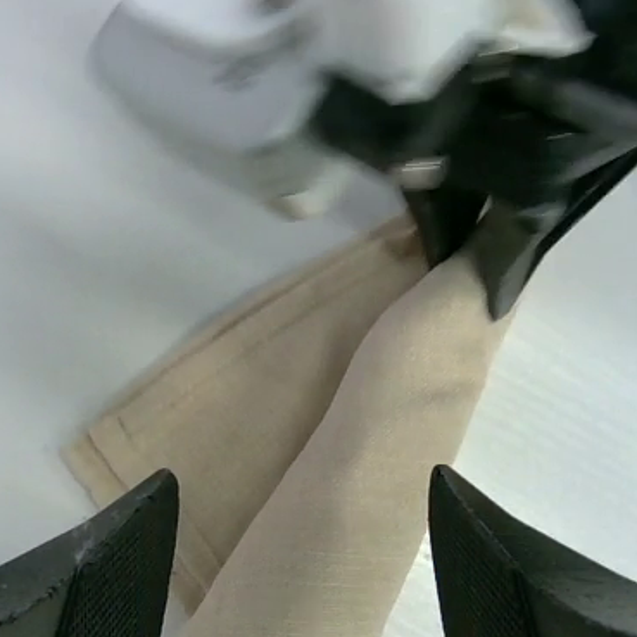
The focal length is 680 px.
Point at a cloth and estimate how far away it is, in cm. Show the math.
Location: (313, 439)
Edge pixels: (95, 425), (415, 553)
Size in the image = sqrt((415 - 95)^2 + (553 - 425)^2) = 345 px
Physical size ≈ 11.7 cm
Distance from the camera = focal length * physical size / size in the image = 680 * 11.7 / 345 = 23.1 cm
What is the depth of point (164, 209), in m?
0.26
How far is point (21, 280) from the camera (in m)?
0.24
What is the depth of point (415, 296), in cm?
23.3
